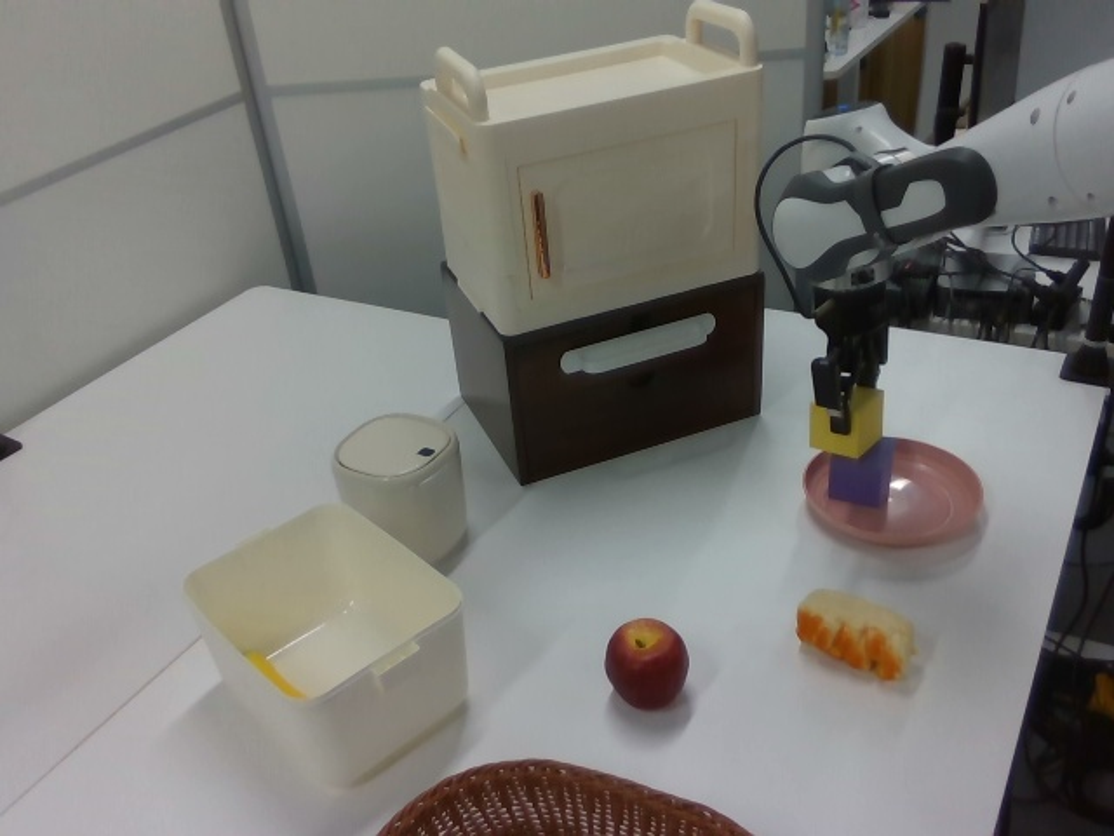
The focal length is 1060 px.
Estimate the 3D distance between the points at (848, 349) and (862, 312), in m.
0.046
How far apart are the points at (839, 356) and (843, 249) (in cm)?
22.4
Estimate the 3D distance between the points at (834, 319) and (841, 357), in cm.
4.3
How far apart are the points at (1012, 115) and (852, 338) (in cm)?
38.2
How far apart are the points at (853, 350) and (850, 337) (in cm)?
2.1
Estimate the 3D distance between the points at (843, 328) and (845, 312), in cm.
1.9
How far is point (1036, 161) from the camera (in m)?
0.769
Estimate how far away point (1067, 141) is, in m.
0.737
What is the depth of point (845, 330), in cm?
112.9
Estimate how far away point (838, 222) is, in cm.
92.6
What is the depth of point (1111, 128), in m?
0.704
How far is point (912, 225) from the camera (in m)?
0.860
